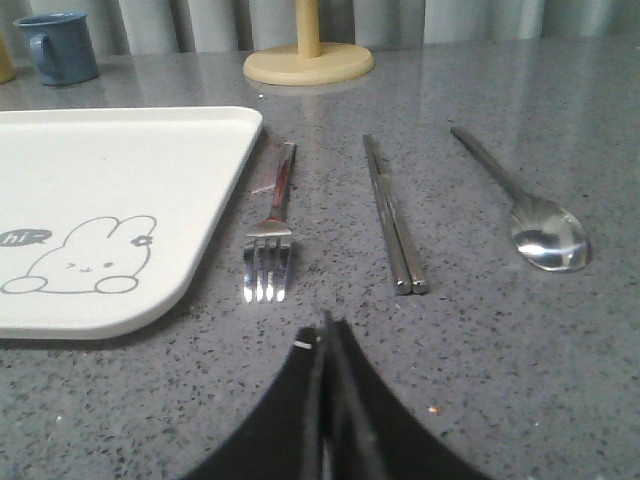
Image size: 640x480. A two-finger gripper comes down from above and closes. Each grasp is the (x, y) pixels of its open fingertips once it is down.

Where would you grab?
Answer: [[224, 255], [314, 251]]

